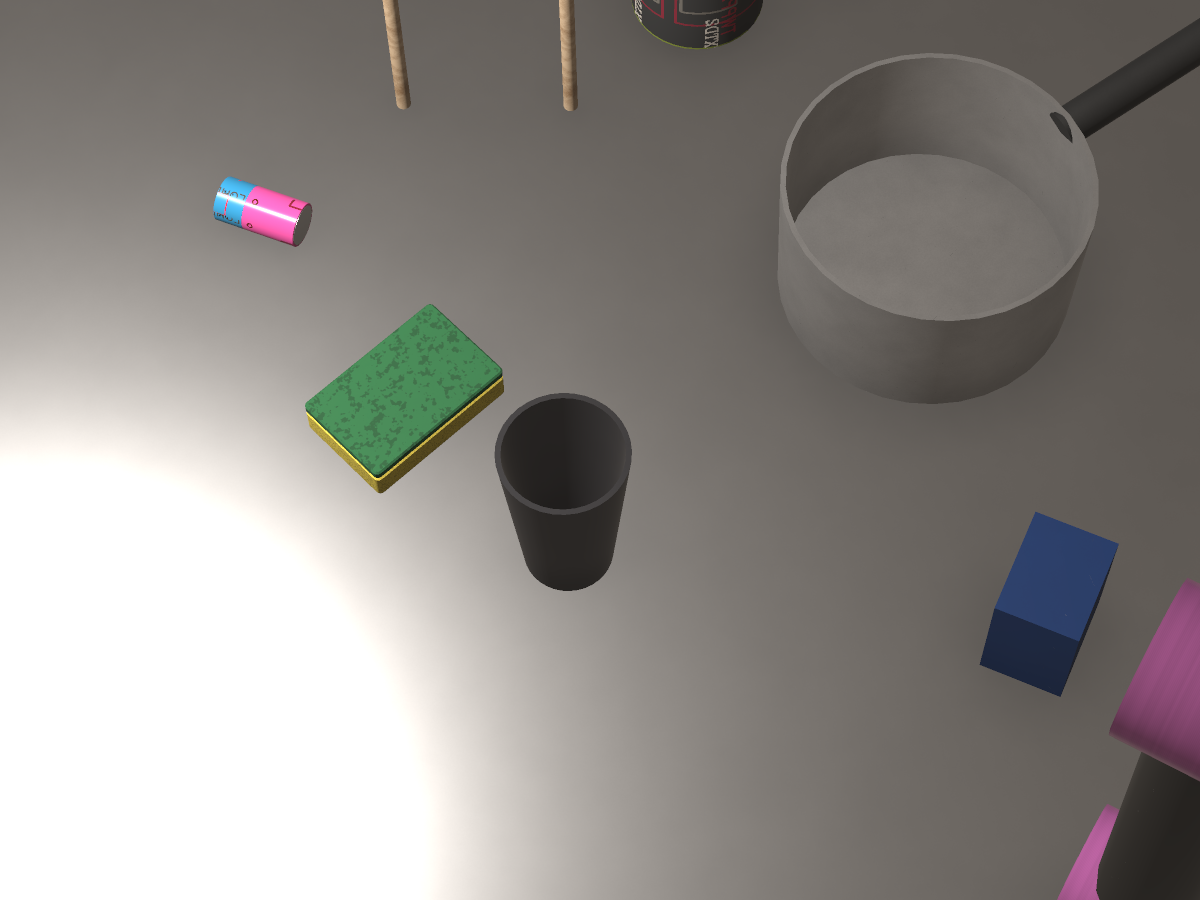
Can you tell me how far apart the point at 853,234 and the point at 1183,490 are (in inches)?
9.29

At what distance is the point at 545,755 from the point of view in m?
1.466

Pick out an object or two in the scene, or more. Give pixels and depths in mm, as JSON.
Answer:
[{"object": "battery", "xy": [262, 211], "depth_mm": 1594}, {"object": "sponge", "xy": [405, 398], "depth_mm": 1536}]

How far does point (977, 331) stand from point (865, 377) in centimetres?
8.5

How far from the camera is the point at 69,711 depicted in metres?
1.481

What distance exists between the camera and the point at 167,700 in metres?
1.483

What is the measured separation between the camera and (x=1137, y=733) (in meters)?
0.971

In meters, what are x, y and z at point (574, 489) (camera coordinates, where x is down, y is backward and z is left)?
(0.021, -1.507, 0.014)

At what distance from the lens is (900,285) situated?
1.589 m

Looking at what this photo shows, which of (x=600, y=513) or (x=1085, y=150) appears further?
(x=1085, y=150)

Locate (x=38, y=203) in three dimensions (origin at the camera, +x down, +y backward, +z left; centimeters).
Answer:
(-14.2, -162.7, 32.3)

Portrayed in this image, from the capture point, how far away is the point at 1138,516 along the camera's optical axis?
152.5 cm

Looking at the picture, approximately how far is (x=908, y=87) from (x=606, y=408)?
0.284 metres

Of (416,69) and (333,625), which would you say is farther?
(416,69)

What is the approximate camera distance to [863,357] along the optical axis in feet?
5.021

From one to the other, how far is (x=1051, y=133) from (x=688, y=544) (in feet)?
0.992

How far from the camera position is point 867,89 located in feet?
5.128

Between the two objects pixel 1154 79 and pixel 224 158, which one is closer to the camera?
pixel 1154 79
